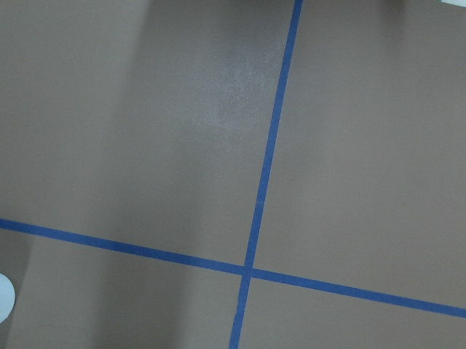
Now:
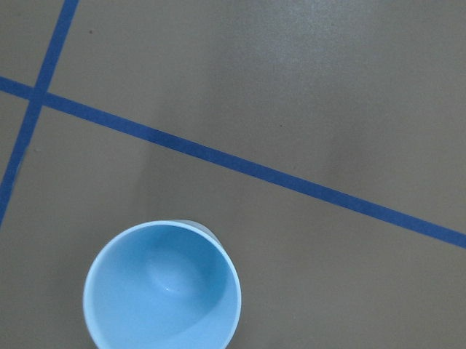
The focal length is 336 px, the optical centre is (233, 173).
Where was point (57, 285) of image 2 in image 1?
out of view
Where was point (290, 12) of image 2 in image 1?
[51, 126]
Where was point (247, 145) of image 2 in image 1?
[27, 211]
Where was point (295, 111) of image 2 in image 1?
[58, 185]
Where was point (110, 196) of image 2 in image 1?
out of view
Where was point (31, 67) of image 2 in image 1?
out of view
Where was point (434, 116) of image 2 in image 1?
[150, 176]
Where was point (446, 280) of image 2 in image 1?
[173, 283]
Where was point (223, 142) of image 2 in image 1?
[11, 211]
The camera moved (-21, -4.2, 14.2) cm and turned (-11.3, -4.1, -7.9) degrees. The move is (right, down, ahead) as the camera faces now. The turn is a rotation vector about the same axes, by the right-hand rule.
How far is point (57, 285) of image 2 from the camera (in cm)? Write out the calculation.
Match in image 1: out of view, so can't triangulate
Depth: about 24.3 cm
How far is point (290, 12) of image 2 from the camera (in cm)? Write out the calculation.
Match in image 1: (51, 126)
Lens distortion: small
Without the rotation = (51, 126) rotated by (11.3, 4.1, 7.9) degrees = (85, 35)
Shift in x = 85 - 290 = -205 px
Pixels from centre = 85 - 233 = -148 px
Depth = (focal length * move right - pixels from centre * move ahead) / shift = (336 * (-21) - (-148) * 14.2) / (-205) = (-7056 - (-2101.6)) / (-205) = -4954.4 / (-205) = 24.2 cm
